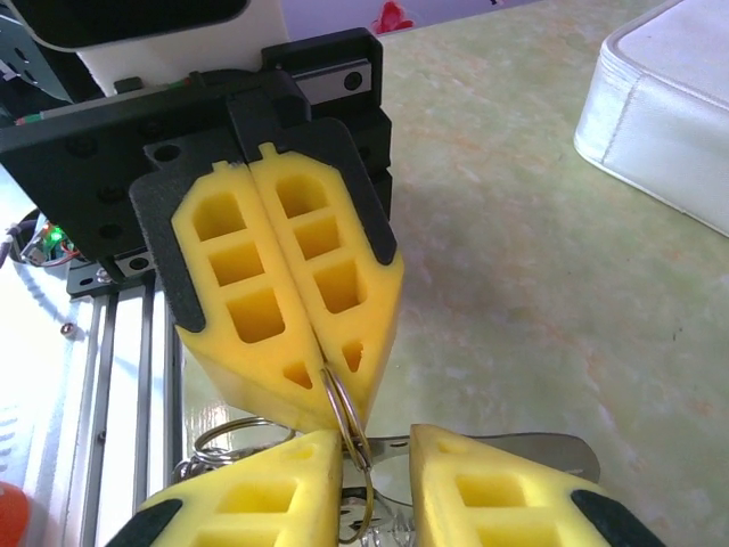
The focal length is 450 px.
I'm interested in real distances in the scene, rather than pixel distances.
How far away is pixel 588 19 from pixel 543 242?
1.303ft

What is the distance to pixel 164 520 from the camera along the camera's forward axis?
60 mm

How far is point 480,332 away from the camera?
0.31 meters

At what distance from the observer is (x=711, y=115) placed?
11.99 inches

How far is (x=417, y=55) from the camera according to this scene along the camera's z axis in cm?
55.1

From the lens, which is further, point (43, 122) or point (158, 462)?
point (158, 462)

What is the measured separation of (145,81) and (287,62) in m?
0.04

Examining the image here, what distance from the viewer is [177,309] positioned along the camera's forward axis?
0.09m

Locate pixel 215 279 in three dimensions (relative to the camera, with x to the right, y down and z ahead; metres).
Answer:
(-0.032, 0.001, 0.094)

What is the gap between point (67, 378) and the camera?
319 millimetres

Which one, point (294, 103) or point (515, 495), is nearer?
point (515, 495)

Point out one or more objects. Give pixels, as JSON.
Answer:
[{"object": "keyring", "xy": [350, 416]}, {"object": "flat silvery key", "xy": [563, 452]}]

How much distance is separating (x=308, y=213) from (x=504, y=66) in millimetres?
507

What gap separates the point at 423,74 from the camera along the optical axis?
1.719ft

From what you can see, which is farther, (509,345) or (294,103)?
(509,345)

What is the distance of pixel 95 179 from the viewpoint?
112mm

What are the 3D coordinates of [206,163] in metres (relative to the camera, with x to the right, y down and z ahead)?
(-0.038, -0.026, 0.104)

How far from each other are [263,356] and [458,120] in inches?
16.90
